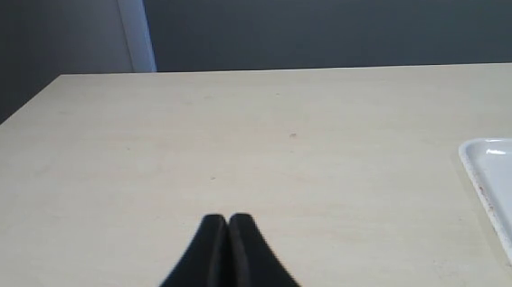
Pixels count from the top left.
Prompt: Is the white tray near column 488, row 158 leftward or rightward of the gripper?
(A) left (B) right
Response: (B) right

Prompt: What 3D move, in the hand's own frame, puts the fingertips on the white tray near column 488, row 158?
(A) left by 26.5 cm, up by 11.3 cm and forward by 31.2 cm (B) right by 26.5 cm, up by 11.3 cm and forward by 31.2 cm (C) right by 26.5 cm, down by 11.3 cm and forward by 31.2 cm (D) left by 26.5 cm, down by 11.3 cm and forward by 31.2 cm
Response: (C) right by 26.5 cm, down by 11.3 cm and forward by 31.2 cm

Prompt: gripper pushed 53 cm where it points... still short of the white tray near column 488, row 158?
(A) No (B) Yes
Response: (A) No

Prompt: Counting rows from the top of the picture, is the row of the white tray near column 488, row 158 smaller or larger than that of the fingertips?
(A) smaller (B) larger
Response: (A) smaller

